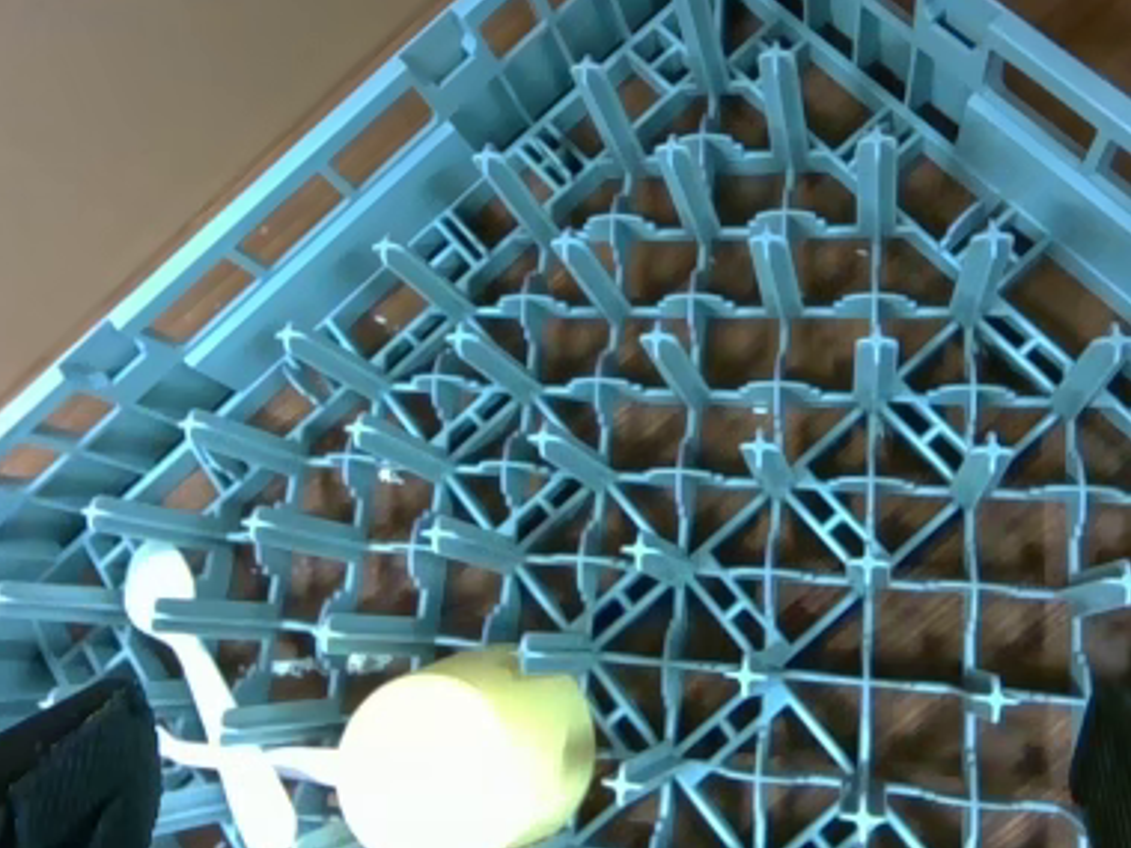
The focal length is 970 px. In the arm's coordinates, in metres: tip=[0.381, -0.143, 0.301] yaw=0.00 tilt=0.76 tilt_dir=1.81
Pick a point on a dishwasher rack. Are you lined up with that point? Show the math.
Dishwasher rack: at (867, 438)
Where the gripper would land if lowered vertically: (785, 692)
Offset right in the picture ≈ 0.036 m
Offset up in the picture ≈ 0.095 m
Picture right, in the arm's axes = (cos(yaw), sin(yaw)) = (cos(0.00), sin(0.00)) = (1.000, 0.000)
Picture up, in the arm's axes = (-sin(yaw), cos(yaw)) = (0.000, 1.000)
Move = offset right × picture right + offset up × picture up = 0.036 × (1.000, 0.000) + 0.095 × (0.000, 1.000) = (0.036, 0.095) m
Goal = tip + move = (0.381, -0.143) + (0.036, 0.095) = (0.417, -0.048) m
Length of the move = √(0.036² + 0.095²) = 0.102 m
Lined up (within 0.02 m)? 0.102 ≥ 0.02, so no
